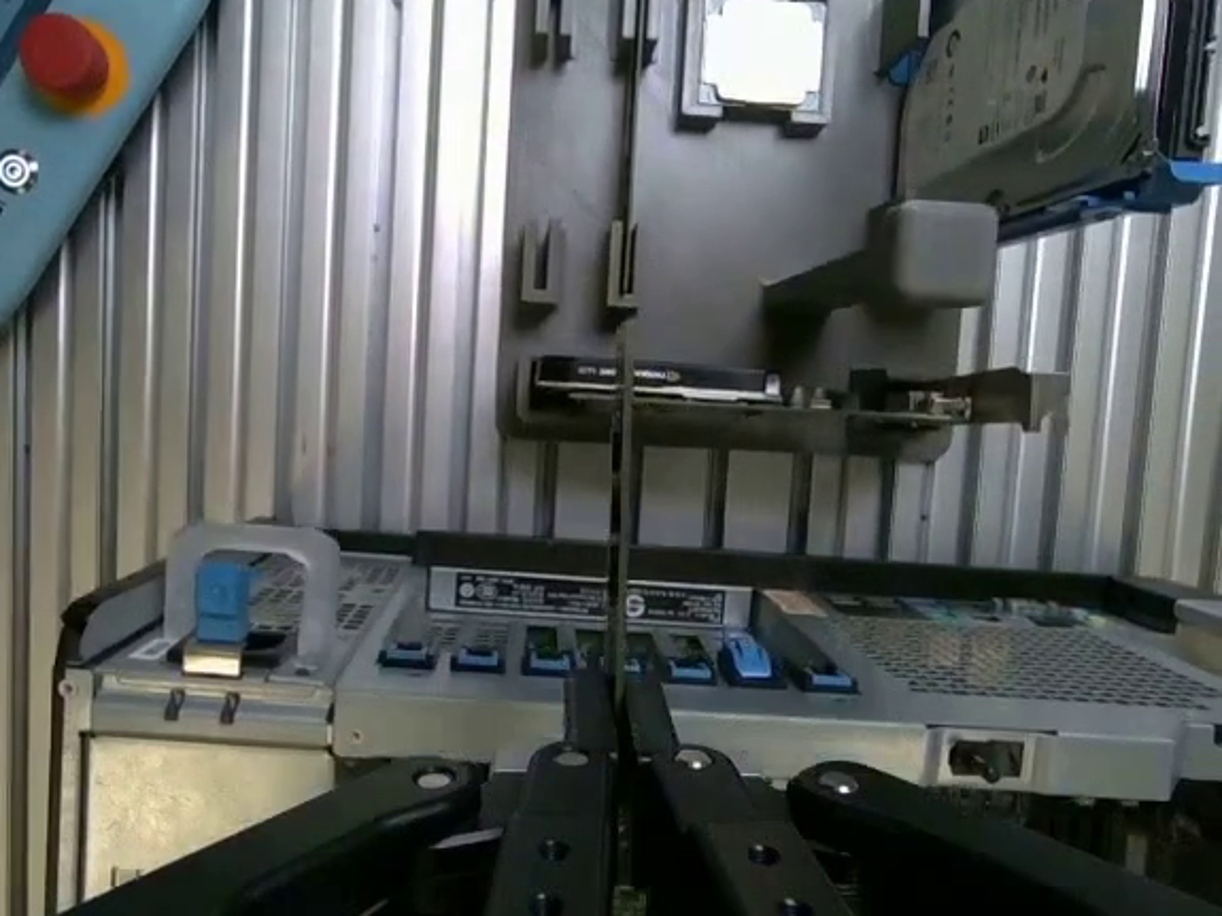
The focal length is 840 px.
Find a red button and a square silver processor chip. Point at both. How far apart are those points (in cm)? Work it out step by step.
Red button: pixel (64, 60), depth ≈ 31.2 cm
Square silver processor chip: pixel (764, 45), depth ≈ 35.1 cm
Difference across the image ≈ 27.5 cm
Depth difference = 35.1 − 31.2 = 3.9 cm
Total distance = √(difference across the image² + depth difference²) = √(27.5² + 3.9²) = 27.8 cm
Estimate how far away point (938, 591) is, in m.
0.372
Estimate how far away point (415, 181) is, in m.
0.372
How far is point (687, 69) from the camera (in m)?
0.354
